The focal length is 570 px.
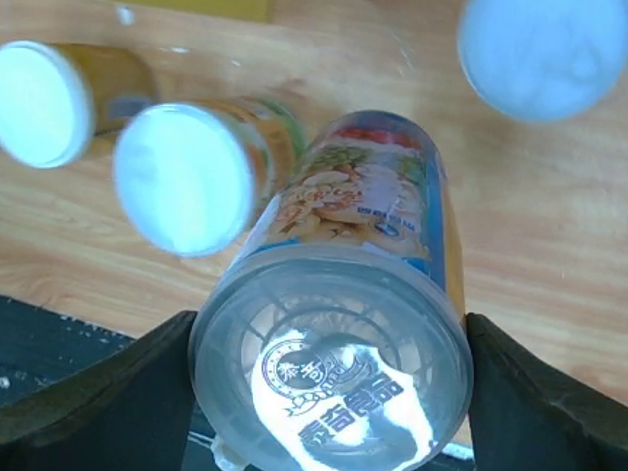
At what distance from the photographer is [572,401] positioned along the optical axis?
0.08 m

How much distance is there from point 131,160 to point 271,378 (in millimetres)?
215

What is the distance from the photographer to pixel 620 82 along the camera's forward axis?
0.28 m

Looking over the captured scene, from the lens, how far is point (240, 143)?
0.890 ft

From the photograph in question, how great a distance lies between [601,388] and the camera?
324mm

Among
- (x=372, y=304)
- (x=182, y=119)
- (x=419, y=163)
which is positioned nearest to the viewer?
(x=372, y=304)

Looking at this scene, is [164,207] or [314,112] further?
[314,112]

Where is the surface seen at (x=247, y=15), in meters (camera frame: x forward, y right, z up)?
(0.309, -0.035, 0.118)

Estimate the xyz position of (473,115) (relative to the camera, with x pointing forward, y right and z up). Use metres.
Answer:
(0.307, 0.088, 0.066)

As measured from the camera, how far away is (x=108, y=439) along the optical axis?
0.291 feet

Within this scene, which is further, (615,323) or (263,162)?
(615,323)

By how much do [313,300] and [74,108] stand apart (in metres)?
0.23

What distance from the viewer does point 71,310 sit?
0.45 m

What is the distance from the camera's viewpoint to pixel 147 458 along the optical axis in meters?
0.04

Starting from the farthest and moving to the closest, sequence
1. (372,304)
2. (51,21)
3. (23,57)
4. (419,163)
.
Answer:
(51,21)
(23,57)
(419,163)
(372,304)

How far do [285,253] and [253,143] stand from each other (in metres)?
0.17

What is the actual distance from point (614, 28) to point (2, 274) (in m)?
0.45

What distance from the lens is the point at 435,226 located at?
152mm

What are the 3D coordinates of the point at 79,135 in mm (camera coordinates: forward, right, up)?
(311, -124, 53)

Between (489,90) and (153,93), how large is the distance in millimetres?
218

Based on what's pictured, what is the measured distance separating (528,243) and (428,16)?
137 millimetres

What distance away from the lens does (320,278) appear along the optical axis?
0.12m

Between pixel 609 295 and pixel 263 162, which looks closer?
pixel 263 162
